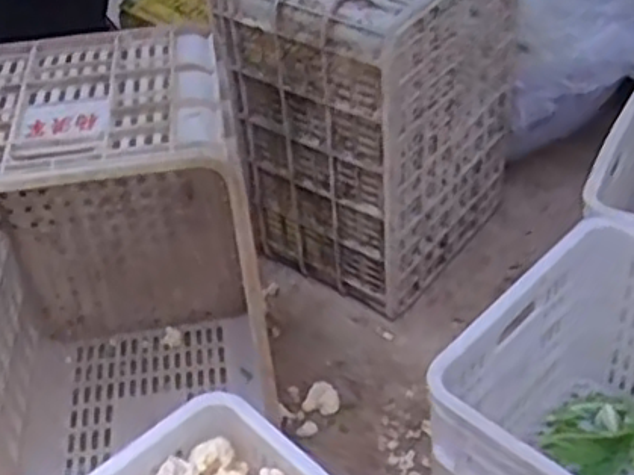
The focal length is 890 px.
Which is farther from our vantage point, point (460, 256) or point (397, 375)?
point (460, 256)

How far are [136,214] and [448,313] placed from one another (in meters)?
0.53

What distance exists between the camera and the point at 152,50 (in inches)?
42.13

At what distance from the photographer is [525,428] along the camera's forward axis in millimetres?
1218

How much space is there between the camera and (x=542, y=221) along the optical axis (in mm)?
1542

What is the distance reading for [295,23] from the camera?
1.16 meters

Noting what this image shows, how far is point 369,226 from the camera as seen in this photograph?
1306mm

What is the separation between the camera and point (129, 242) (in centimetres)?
131.2

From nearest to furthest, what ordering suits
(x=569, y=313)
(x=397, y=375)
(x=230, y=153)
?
1. (x=230, y=153)
2. (x=569, y=313)
3. (x=397, y=375)

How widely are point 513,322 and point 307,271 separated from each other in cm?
48.6

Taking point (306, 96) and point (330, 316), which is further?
point (330, 316)

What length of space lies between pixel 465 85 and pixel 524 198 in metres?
0.35

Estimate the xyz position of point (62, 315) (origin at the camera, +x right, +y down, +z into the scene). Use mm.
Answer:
(-397, 121, 1396)

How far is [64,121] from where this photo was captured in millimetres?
947

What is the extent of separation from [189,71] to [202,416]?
0.39m

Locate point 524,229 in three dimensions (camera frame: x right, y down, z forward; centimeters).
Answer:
(36.8, -1.5, 156.9)

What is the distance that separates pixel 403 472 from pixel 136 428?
1.265 feet

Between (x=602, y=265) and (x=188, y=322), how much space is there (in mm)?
654

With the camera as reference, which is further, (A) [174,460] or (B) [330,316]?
(B) [330,316]

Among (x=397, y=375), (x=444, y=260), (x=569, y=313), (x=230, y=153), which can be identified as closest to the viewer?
(x=230, y=153)

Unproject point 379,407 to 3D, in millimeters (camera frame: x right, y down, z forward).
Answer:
(90, 246, 1301)

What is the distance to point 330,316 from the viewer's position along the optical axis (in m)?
1.43

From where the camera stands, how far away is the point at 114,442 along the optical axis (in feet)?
4.16
